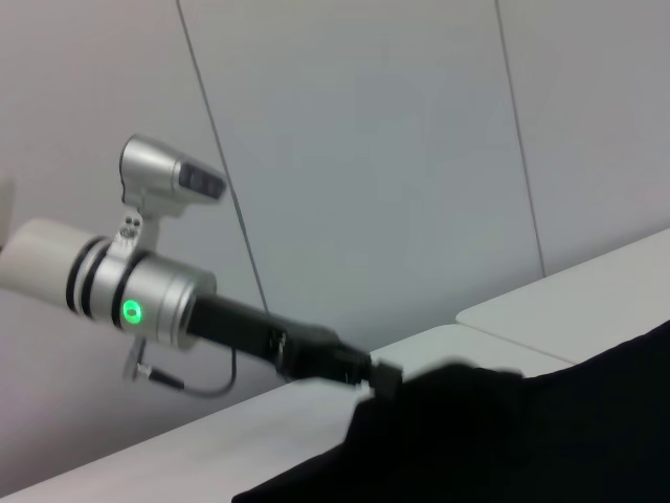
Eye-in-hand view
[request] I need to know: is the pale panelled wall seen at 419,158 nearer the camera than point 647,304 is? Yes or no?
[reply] No
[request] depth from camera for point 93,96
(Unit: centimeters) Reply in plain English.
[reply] The range from the camera to point 93,96 is 68.6 centimeters.
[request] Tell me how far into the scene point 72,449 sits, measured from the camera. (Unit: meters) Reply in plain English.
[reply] The camera sees point 72,449 at a depth of 0.735 meters.
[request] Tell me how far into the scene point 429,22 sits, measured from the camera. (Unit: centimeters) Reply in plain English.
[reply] Point 429,22 is at a depth of 78.9 centimeters.
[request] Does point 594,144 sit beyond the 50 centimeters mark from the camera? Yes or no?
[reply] Yes
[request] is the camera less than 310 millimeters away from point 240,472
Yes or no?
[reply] No
